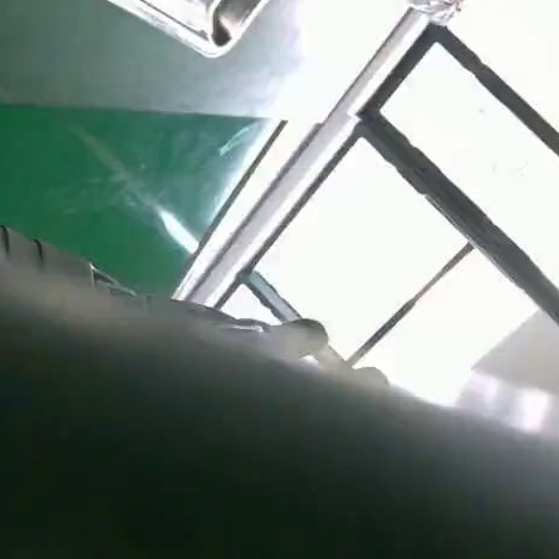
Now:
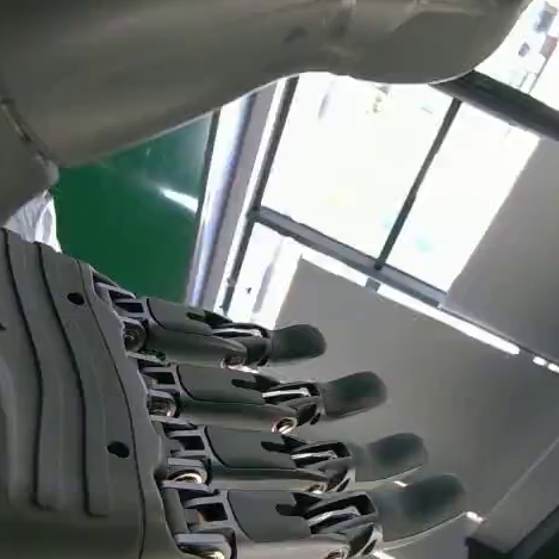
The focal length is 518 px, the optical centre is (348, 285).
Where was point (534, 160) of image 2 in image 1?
[523, 325]
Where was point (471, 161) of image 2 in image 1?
[465, 303]
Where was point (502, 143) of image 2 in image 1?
[499, 298]
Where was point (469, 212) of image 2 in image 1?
[447, 350]
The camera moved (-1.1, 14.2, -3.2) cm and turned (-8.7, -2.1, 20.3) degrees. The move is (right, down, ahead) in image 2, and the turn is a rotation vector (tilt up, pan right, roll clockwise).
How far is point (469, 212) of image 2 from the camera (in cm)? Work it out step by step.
Match in image 1: (447, 350)
Lens distortion: small
With the camera's turn undone = (447, 350) rotated by (8.7, 2.1, -20.3) degrees = (469, 231)
Shift in y = 231 - 212 = 19 px
Pixels from centre = 231 - 285 = -54 px
Depth = (focal length × move down - pixels from centre × move ahead) / shift = (518 × 14.2 - (-54) × (-3.2)) / 19 = (7355.6 - 172.8) / 19 = 7182.8 / 19 = 378.0 cm
